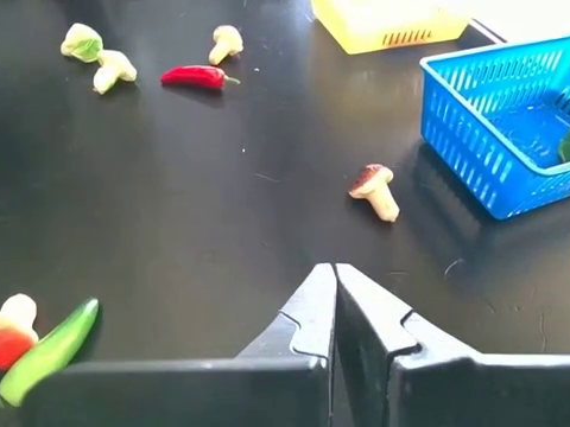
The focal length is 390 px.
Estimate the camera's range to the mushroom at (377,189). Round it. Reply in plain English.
23 cm from the camera.

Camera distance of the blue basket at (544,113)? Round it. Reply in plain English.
It's roughly 30 cm from the lens.

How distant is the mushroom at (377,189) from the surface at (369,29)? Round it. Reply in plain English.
Around 18 cm, point to point.

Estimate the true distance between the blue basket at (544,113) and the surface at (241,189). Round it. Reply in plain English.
Estimated: 25 cm.

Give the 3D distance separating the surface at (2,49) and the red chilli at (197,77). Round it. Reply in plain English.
18 cm

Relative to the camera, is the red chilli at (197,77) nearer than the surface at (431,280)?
No

